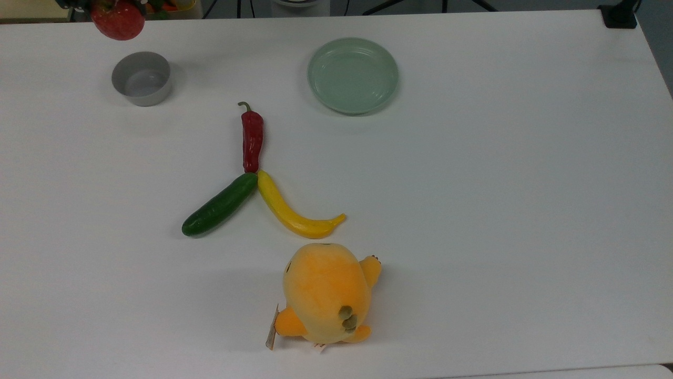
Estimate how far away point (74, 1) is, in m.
0.720
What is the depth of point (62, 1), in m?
0.706
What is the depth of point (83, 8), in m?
0.734
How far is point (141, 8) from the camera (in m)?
0.759
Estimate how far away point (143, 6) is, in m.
0.759
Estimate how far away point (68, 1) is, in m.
0.716
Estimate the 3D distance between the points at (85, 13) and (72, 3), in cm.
2.4
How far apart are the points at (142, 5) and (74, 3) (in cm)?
9.8
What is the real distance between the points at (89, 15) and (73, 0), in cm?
3.2
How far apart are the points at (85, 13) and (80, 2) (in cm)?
2.9
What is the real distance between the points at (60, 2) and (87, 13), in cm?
4.3
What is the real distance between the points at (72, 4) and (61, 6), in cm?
1.6
